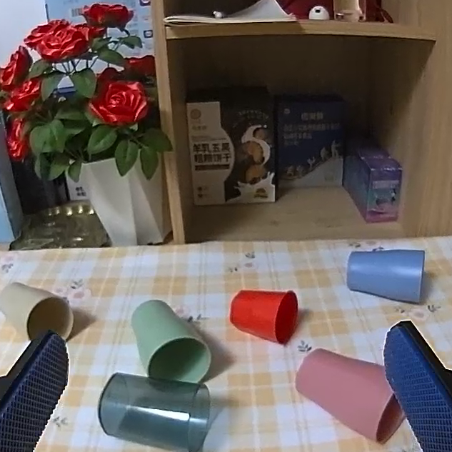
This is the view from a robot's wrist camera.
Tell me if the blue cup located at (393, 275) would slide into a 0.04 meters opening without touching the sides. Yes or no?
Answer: no
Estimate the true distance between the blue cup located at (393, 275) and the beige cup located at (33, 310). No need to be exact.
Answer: 0.48 meters
